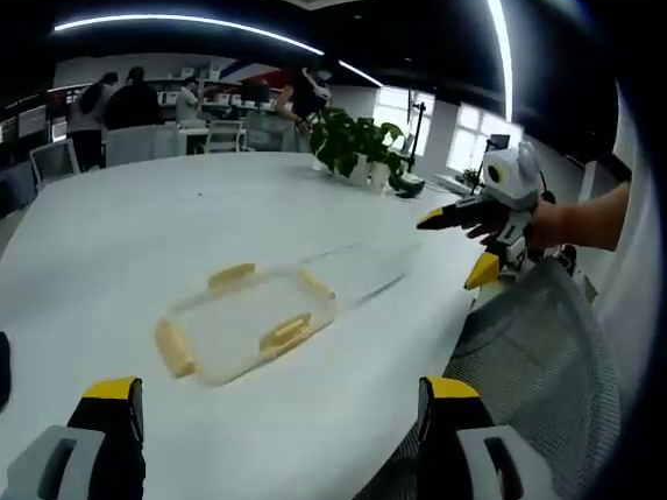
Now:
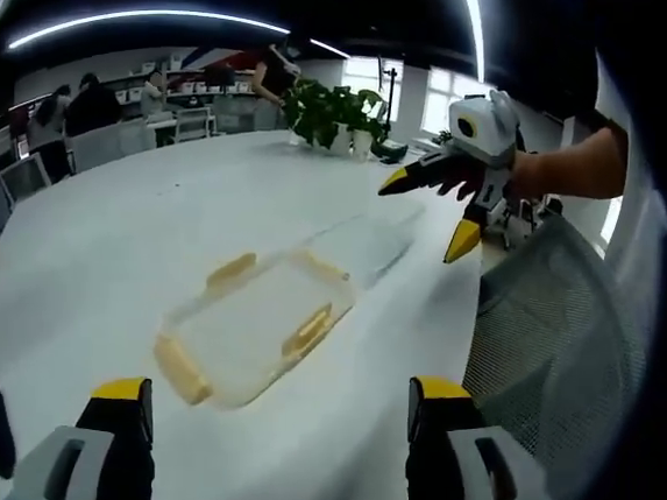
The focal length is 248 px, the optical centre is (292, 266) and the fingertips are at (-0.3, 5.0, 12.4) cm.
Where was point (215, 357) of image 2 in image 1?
[204, 343]
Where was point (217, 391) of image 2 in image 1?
[199, 370]
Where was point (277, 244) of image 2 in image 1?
[280, 259]
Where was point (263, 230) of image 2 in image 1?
[271, 245]
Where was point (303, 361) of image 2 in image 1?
[279, 359]
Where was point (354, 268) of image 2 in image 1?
[342, 290]
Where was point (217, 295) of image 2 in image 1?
[215, 294]
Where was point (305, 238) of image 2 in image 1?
[305, 257]
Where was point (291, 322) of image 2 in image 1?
[275, 325]
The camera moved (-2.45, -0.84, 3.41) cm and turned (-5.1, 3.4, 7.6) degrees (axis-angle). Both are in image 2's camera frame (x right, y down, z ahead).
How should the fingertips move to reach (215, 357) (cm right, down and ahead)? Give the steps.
Same point in image 1: (204, 343)
Lens distortion: small
Corrected for the turn = (204, 343) rotated by (5.1, -3.4, -7.6) degrees = (199, 333)
Disparity in y = 333 - 357 = -24 px
Pixels from centre = 333 - 266 = 67 px
Depth = (focal length * move down - pixels from centre * move ahead) / disparity = (248 * (-0.84) - 67 * 3.41) / (-24) = (-208.32 - 228.47) / (-24) = -436.79 / (-24) = 18.2 cm
Right of the camera ≈ -6.2 cm
Down from the camera ≈ 7.3 cm
From the fingertips = (right, down, depth) - fingertips = (-6.2, 7.3, 18.2) - (-0.3, 5.0, 12.4) = (-5.9, 2.3, 5.8) cm
Is that point where the fingertips would close? no
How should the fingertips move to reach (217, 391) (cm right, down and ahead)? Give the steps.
Same point in image 1: (199, 370)
Lens distortion: large, but it mostly cancels out here
Corrected for the turn = (199, 370) rotated by (5.1, -3.4, -7.6) degrees = (199, 359)
Disparity in y = 359 - 391 = -32 px
Pixels from centre = 359 - 266 = 93 px
Depth = (focal length * move down - pixels from centre * move ahead) / disparity = (248 * (-0.84) - 93 * 3.41) / (-32) = (-208.32 - 317.13) / (-32) = -525.45 / (-32) = 16.4 cm
Right of the camera ≈ -5.7 cm
Down from the camera ≈ 9.4 cm
From the fingertips = (right, down, depth) - fingertips = (-5.7, 9.4, 16.4) - (-0.3, 5.0, 12.4) = (-5.4, 4.4, 4.0) cm
Is that point where the fingertips would close? no
